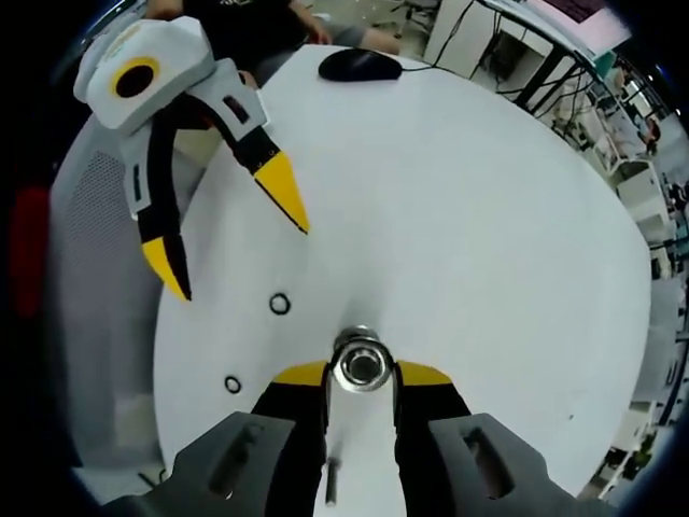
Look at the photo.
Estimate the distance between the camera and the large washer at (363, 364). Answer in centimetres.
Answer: 12.2 cm.
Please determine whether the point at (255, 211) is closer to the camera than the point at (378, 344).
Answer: No.
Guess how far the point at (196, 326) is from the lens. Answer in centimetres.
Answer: 17.9 cm.
